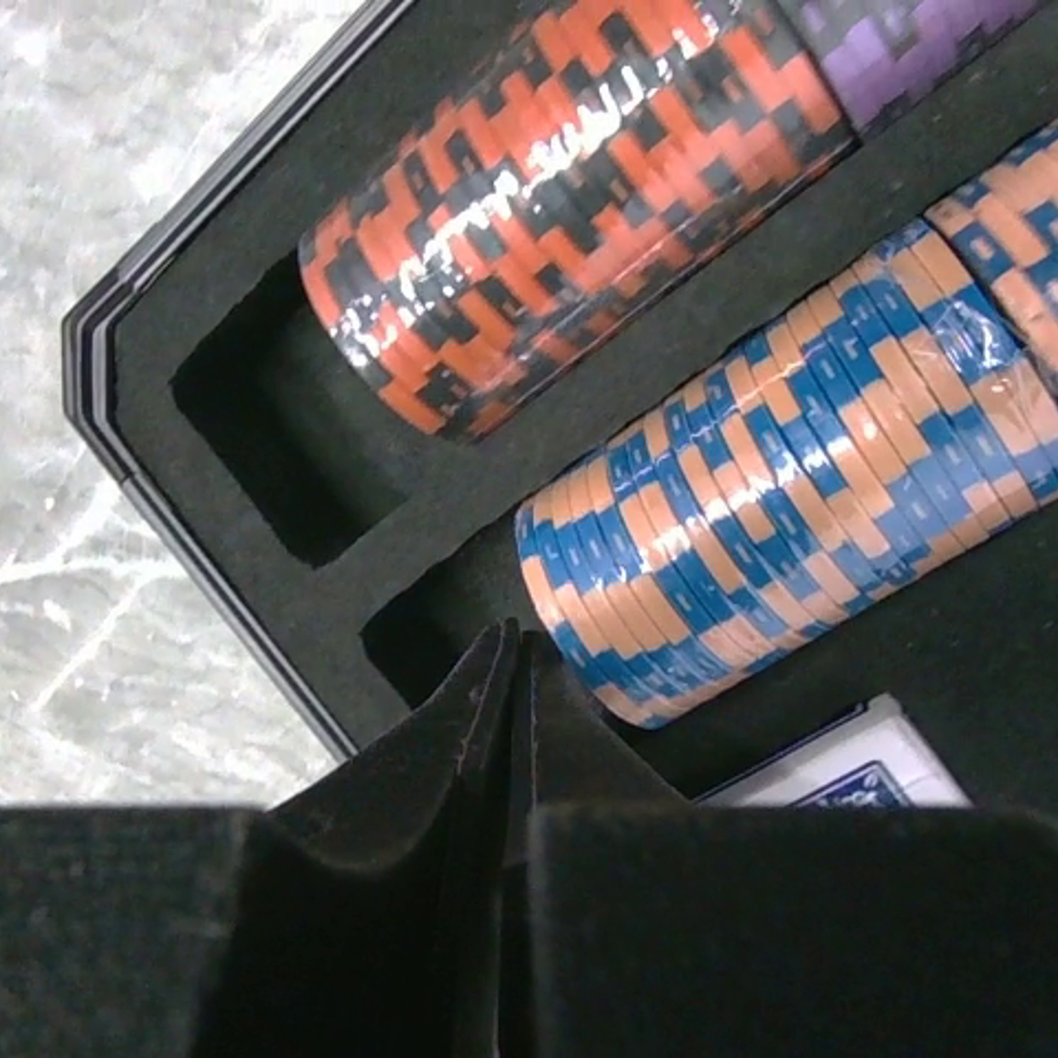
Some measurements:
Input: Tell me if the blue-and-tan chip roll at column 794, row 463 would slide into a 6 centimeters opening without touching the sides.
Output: yes
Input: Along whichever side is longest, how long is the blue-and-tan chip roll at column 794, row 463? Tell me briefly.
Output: close to 6.7 centimeters
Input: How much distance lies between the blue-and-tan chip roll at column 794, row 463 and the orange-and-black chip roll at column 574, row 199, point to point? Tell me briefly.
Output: I'd say 4.1 centimeters.
